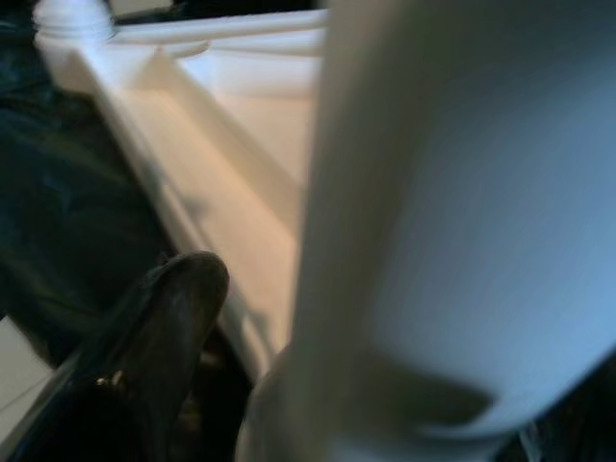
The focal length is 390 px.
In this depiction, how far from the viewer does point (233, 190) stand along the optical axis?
194mm

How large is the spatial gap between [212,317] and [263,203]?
0.099 m

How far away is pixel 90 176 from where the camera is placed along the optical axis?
8.59 inches

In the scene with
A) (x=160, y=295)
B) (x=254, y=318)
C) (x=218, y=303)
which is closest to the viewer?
(x=160, y=295)

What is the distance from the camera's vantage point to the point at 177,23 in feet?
1.011

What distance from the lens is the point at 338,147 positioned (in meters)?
0.062

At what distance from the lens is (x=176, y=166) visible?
206 millimetres

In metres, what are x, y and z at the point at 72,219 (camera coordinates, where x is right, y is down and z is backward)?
(-0.116, -0.003, -0.190)

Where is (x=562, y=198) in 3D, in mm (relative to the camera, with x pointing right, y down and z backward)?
(32, -3, -48)

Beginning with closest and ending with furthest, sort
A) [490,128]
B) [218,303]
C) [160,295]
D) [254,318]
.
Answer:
[490,128], [160,295], [218,303], [254,318]

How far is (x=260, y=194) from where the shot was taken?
192mm

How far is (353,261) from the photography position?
62mm

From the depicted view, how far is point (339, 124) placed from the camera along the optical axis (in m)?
0.061

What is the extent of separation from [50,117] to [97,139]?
0.042 metres

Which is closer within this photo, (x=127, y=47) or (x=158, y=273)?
(x=158, y=273)

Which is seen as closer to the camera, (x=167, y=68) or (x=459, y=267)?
(x=459, y=267)

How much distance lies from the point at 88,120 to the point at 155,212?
4.47 inches

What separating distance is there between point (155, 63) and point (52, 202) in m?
0.123

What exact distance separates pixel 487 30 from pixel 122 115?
0.784 ft

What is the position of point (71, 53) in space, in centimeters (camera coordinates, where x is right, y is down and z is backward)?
(-15.9, -11.5, -26.1)

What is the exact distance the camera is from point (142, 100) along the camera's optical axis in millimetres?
252

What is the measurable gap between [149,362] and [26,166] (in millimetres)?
209

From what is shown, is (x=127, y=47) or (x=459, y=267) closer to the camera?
(x=459, y=267)
